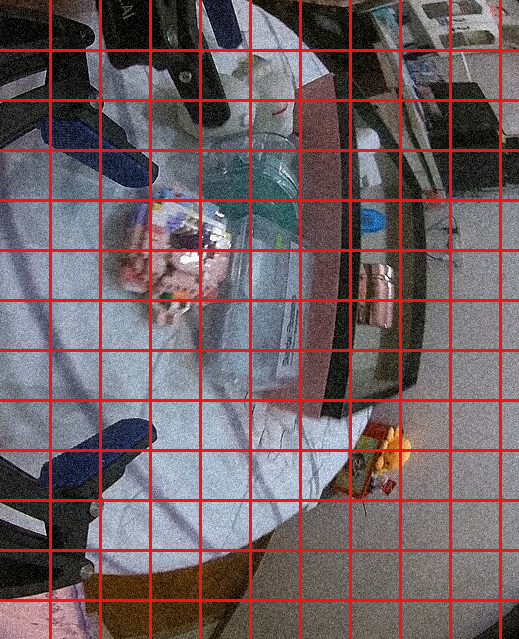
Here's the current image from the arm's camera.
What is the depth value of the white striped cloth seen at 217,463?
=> 0.160 m
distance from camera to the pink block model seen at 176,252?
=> 0.109 m
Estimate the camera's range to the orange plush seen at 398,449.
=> 0.910 m
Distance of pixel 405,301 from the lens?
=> 0.333 m
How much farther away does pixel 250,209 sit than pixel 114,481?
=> 0.068 m
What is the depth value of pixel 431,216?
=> 1.146 m
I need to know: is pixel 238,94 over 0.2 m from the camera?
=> no
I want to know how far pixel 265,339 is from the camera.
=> 0.143 m
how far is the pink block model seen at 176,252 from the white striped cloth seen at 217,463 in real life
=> 0.132 m
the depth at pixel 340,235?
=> 0.160 m
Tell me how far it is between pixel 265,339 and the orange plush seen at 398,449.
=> 1.074 m
